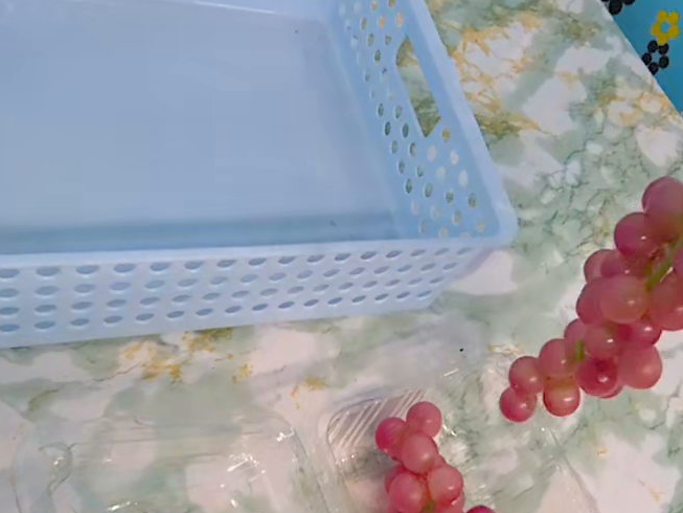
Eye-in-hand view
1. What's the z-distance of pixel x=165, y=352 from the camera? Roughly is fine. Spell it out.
three hundred sixty-one millimetres
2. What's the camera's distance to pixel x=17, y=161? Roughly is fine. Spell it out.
three hundred eighty-six millimetres
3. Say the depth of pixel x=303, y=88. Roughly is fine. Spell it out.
five hundred two millimetres
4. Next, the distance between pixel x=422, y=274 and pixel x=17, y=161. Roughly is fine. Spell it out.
two hundred twenty-four millimetres
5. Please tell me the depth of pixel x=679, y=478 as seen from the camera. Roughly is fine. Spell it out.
four hundred forty-six millimetres
